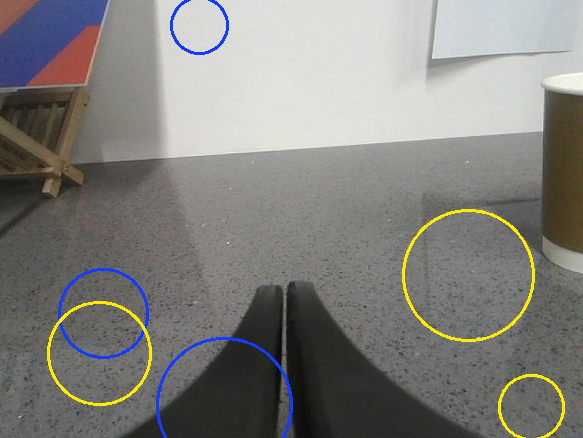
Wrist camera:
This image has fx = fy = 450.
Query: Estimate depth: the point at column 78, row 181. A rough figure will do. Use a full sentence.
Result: Relative to the camera, the point at column 78, row 181 sits at a depth of 58 cm.
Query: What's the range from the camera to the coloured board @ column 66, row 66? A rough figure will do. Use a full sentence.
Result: From the viewpoint of this photo, the coloured board @ column 66, row 66 is 45 cm away.
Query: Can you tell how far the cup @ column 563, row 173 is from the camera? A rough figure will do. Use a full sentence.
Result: The cup @ column 563, row 173 has a depth from the camera of 31 cm.
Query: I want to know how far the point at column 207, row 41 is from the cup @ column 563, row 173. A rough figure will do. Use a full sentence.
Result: A string stretched from the point at column 207, row 41 to the cup @ column 563, row 173 would measure 49 cm.
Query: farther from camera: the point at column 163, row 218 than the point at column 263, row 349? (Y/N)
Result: Y
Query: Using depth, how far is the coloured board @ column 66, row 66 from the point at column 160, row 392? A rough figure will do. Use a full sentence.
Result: As the crow flies, the coloured board @ column 66, row 66 to the point at column 160, row 392 is 36 cm.
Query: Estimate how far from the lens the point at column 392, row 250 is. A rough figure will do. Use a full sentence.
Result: Judging by eye, the point at column 392, row 250 is 36 cm from the camera.
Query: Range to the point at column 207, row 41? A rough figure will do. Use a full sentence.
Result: In this image, the depth of the point at column 207, row 41 is roughly 64 cm.
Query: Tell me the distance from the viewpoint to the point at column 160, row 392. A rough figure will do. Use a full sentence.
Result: The camera sees the point at column 160, row 392 at a depth of 24 cm.
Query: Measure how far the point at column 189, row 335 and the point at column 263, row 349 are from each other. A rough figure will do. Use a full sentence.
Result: The 3D distance between the point at column 189, row 335 and the point at column 263, row 349 comes to 21 cm.
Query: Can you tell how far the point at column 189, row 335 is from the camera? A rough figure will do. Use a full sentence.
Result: In this image, the depth of the point at column 189, row 335 is roughly 28 cm.
